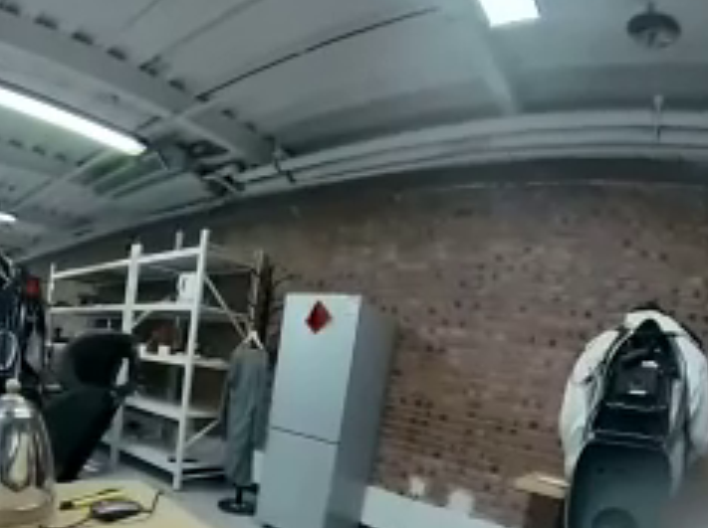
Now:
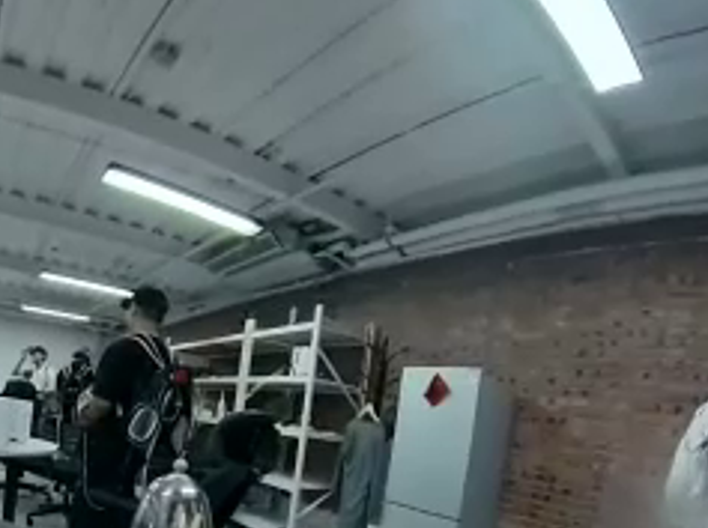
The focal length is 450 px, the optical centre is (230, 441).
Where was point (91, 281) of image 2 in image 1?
out of view
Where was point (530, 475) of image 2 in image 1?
[408, 401]
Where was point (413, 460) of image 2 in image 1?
[295, 386]
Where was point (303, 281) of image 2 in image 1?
[192, 206]
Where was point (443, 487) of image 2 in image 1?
[324, 412]
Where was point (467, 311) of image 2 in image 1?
[352, 240]
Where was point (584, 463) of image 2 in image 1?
[460, 391]
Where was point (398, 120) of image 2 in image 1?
[291, 42]
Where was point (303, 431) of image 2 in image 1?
[189, 358]
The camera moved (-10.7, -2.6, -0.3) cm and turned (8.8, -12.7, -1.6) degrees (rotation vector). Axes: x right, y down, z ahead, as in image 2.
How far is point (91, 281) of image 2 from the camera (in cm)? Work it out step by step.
Match in image 1: out of view, so can't triangulate
Depth by eye: about 505.9 cm
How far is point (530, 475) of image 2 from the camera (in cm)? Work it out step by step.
Match in image 1: (408, 401)
Lens distortion: too large to triangulate
Depth by eye: about 247.4 cm
